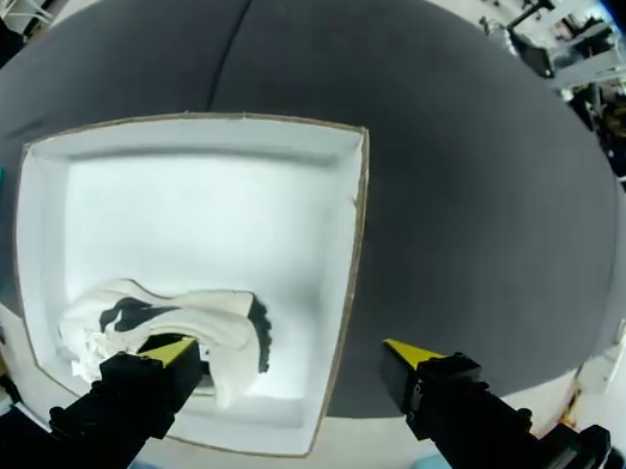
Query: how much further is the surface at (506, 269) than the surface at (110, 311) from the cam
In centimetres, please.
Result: Roughly 10.1 centimeters
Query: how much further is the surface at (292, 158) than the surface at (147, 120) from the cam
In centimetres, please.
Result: Roughly 11.1 centimeters
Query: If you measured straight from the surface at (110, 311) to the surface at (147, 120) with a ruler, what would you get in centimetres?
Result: Roughly 19.7 centimeters
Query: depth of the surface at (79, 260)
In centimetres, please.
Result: Roughly 23.5 centimeters
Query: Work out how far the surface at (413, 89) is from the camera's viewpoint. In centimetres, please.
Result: Roughly 27.1 centimeters
